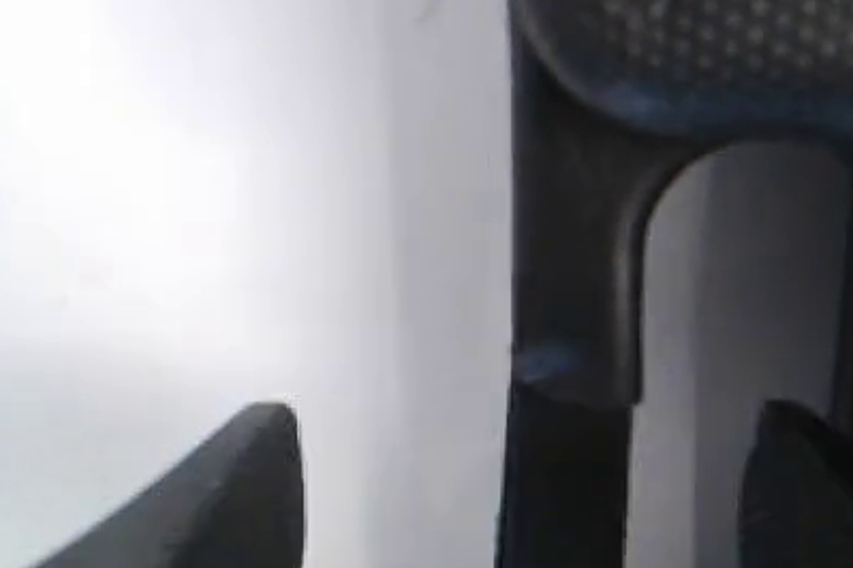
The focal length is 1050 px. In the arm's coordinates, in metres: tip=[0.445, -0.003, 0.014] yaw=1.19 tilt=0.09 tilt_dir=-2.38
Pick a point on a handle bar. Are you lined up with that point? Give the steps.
Handle bar: at (567, 314)
Where the gripper would land: (534, 523)
Error right in the picture ≈ 0.004 m
Error up in the picture ≈ 0.026 m
Picture right, in the arm's axes = (cos(yaw), sin(yaw)) = (cos(1.19), sin(1.19)) = (0.372, 0.928)
Picture up, in the arm's axes = (-sin(yaw), cos(yaw)) = (-0.928, 0.372)
Move = error right × picture right + error up × picture up = 0.004 × (0.372, 0.928) + 0.026 × (-0.928, 0.372) = (-0.023, 0.013) m
Goal = tip + move = (0.445, -0.003) + (-0.023, 0.013) = (0.422, 0.010) m
Length of the move = √((-0.023)² + 0.013²) = 0.026 m
Lined up (within 0.02 m)? 0.026 ≥ 0.02, so no
